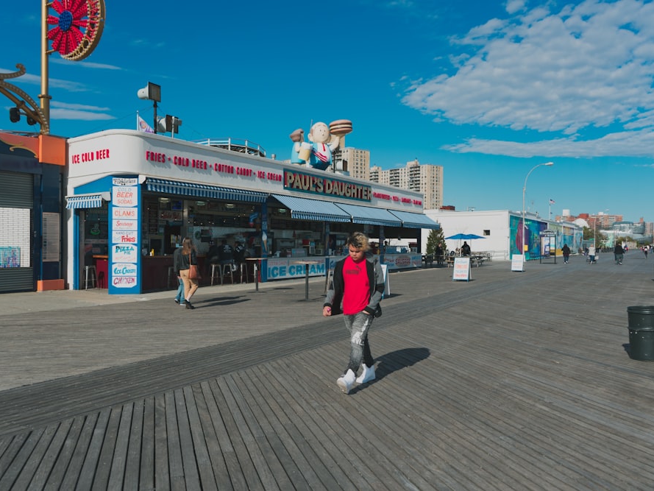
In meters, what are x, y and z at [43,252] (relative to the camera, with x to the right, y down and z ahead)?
(-9.18, 0.22, 15.20)

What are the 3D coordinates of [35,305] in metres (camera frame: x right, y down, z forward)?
(-7.40, 1.54, 11.92)

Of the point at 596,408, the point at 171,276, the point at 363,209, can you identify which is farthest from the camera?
the point at 363,209

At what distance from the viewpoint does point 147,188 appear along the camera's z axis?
14.4 meters

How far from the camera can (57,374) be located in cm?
586

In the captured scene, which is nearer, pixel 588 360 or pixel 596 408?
pixel 596 408

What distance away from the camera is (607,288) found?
16.7 meters

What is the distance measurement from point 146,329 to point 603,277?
22033mm

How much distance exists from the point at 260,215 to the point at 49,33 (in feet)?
32.6

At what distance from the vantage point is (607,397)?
504cm

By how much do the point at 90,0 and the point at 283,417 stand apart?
1715 centimetres

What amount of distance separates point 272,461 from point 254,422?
81 cm

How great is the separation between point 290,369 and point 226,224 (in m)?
13.2

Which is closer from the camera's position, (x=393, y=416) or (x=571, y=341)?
(x=393, y=416)

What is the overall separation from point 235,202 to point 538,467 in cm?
1692

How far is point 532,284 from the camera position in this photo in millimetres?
18496

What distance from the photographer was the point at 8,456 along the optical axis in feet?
12.0

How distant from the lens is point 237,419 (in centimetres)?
440

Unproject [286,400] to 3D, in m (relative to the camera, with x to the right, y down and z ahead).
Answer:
(-0.43, 1.66, 4.93)

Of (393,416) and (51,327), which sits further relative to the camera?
(51,327)

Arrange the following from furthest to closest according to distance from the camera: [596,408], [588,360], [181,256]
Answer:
[181,256], [588,360], [596,408]

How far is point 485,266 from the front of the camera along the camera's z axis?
3554 cm

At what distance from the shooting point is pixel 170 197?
54.5ft
